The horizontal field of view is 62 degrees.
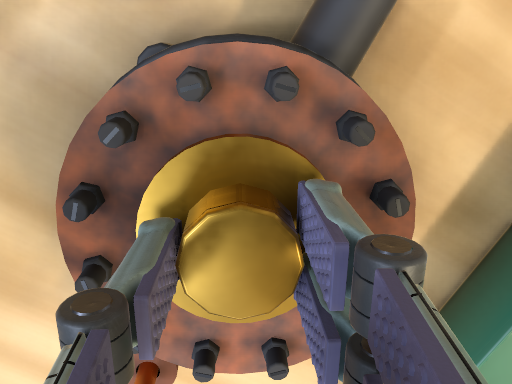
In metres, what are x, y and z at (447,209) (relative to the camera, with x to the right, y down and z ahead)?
(0.100, 0.009, 0.221)

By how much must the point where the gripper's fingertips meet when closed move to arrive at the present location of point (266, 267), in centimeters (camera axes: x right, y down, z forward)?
(0.8, 0.0, 0.1)

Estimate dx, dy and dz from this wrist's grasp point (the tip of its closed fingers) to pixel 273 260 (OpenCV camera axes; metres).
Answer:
(0.010, -0.002, 0.001)

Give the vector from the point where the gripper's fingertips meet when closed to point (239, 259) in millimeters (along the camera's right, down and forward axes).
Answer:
(0, -2, 0)

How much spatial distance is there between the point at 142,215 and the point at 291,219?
51 millimetres

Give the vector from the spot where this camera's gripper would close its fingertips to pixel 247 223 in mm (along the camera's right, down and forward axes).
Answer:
(2, -14, -4)

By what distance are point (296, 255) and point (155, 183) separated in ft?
0.172

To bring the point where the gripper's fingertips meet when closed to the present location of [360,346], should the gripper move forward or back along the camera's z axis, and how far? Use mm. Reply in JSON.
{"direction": "back", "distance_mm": 29}

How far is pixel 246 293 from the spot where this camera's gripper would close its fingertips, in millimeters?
10

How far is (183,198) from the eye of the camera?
14.3 cm

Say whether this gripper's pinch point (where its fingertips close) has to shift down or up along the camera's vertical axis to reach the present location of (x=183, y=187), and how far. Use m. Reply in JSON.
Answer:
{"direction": "up", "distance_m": 0.024}

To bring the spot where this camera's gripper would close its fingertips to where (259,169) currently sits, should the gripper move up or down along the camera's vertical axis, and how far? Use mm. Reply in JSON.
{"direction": "up", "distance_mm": 30}

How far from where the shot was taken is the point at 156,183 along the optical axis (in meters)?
0.141

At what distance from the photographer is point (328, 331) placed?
10.6 centimetres

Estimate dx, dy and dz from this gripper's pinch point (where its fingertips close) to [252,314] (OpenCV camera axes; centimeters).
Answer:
(0.4, 1.6, 0.7)

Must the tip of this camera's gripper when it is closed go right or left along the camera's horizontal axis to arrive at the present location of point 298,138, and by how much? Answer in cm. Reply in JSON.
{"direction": "right", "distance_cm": 1.9}

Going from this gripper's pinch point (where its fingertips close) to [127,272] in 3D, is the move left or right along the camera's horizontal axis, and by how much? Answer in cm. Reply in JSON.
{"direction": "left", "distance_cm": 2.8}

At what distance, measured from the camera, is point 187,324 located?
0.166 m

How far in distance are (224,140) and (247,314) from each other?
0.185 ft

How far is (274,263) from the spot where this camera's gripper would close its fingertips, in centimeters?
1.1
